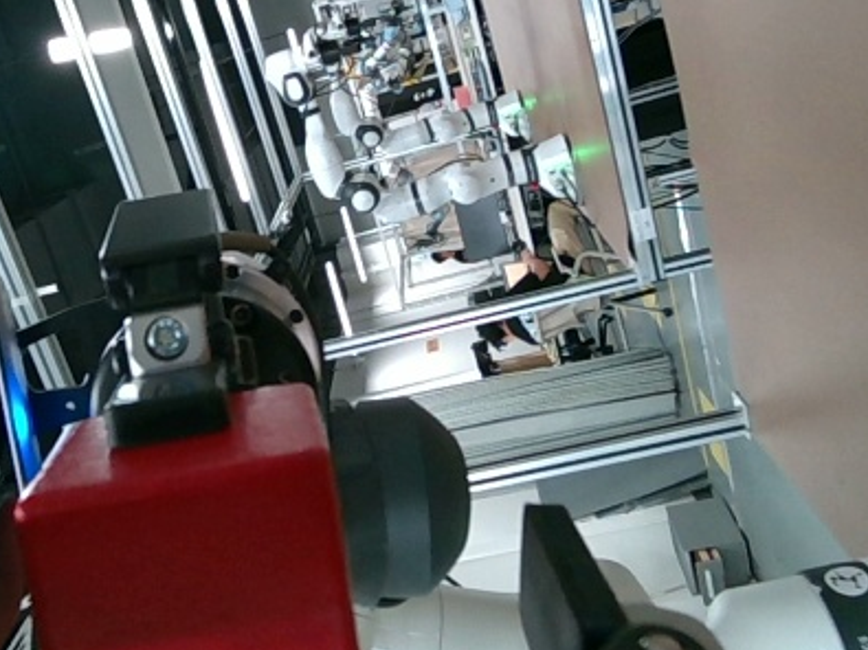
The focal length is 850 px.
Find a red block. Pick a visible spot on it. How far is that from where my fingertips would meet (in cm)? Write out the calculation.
Where the fingertips would meet: pixel (276, 519), depth ≈ 16.4 cm
Red block: pixel (183, 558), depth ≈ 12.6 cm
Ahead = object depth - fingertip depth = 12.6 - 16.4 = -3.8 cm
Right of the fingertips ≈ -1.1 cm
Down from the fingertips ≈ -0.8 cm
Distance = √(ahead² + right² + down²) = √((-3.8)² + (-1.1)² + (-0.8)²) = 4.0 cm
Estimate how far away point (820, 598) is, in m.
0.788
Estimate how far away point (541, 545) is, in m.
0.132
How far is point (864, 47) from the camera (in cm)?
75.1
